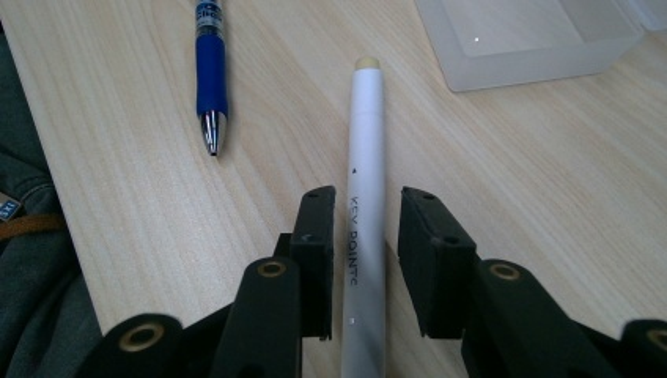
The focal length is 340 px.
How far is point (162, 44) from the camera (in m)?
0.152
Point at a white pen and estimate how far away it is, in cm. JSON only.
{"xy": [362, 361], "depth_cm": 8.1}
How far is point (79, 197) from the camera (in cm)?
12.3
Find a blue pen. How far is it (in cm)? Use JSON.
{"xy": [211, 82], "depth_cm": 13.2}
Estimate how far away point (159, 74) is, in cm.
14.6
